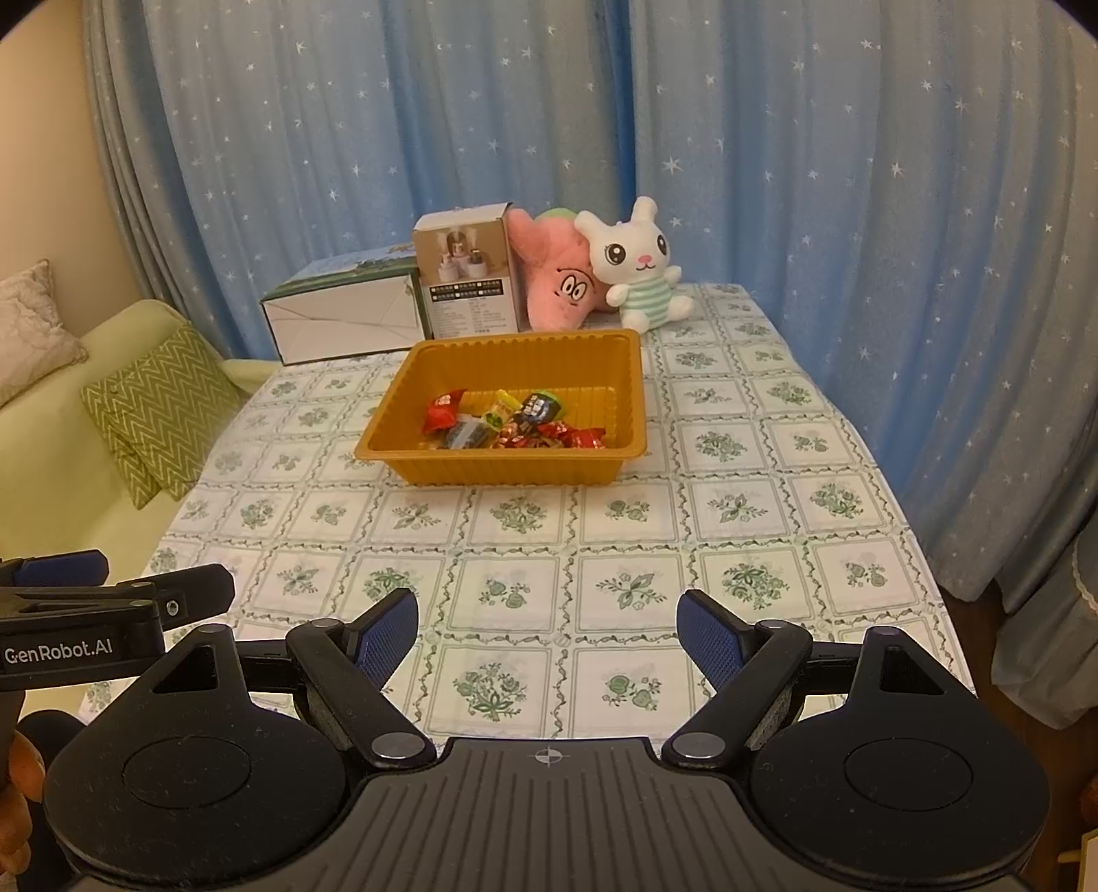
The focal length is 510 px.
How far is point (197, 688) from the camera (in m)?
0.069
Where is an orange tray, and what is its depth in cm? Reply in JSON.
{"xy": [592, 370], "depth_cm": 57.9}
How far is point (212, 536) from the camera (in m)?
0.478
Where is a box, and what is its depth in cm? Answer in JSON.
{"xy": [463, 252], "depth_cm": 65.7}
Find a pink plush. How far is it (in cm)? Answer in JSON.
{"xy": [562, 286], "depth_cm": 68.1}
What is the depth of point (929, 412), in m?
0.886
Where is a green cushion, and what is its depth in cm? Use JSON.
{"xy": [162, 410], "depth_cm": 104.2}
